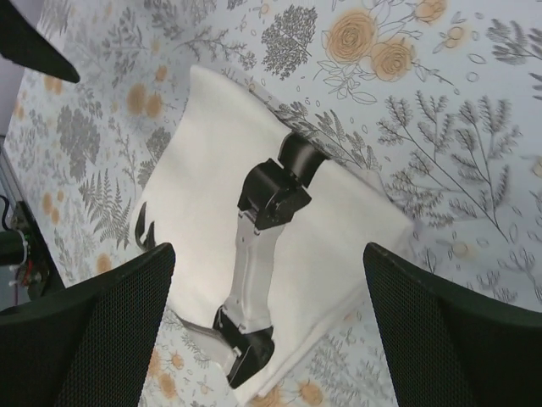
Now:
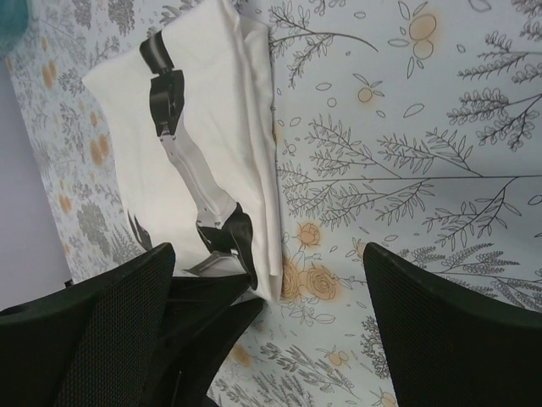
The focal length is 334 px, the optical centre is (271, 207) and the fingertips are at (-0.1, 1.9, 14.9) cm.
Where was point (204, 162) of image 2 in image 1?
[268, 278]
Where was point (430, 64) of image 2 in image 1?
out of view
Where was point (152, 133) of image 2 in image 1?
[231, 193]
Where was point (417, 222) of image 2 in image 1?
out of view
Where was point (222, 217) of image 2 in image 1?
[249, 325]
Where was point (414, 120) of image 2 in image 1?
out of view
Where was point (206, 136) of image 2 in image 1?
[289, 271]
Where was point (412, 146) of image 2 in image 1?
out of view
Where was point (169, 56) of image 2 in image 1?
[311, 179]
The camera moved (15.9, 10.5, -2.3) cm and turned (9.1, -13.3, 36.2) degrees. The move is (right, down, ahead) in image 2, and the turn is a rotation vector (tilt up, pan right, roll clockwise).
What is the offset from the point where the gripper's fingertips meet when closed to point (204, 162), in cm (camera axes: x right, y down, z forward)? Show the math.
Match in image 1: (268, 278)
Lens distortion: small
Without the rotation = (268, 278) rotated by (-9.1, 13.3, -36.2) degrees = (408, 298)
Parallax in x = 408 − 204 = 204 px
Pixels from centre = 408 − 271 = 137 px
Depth = (focal length × move right − pixels from centre × move ahead) ÷ parallax = (334 × 15.9 − 137 × (-2.3)) ÷ 204 = (5310.6 − (-315.1)) ÷ 204 = 5625.7 ÷ 204 = 27.6 cm
Right of the camera = (x − centre x) × depth ÷ focal length = (204 − 271) × 27.6 ÷ 334 = -5.5 cm
Down from the camera = (y − centre y) × depth ÷ focal length = (162 − 207) × 27.6 ÷ 334 = -3.7 cm
Offset = (right, down, depth) − fingertips = (-5.5, -3.7, 27.6) − (-0.1, 1.9, 14.9) = (-5.4, -5.6, 12.7) cm
If I closed now, would that point be between the fingertips? no
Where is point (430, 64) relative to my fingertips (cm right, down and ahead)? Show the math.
Match in image 1: out of view, so can't triangulate
Depth ≈ 16.2 cm
Right of the camera = (x − centre x) × depth ÷ focal length = (430 − 271) × 16.2 ÷ 334 = 7.7 cm
Down from the camera = (y − centre y) × depth ÷ focal length = (64 − 207) × 16.2 ÷ 334 = -6.9 cm
Offset = (right, down, depth) − fingertips = (7.7, -6.9, 16.2) − (-0.1, 1.9, 14.9) = (7.8, -8.8, 1.3) cm
If I closed now, would that point be between the fingertips? no
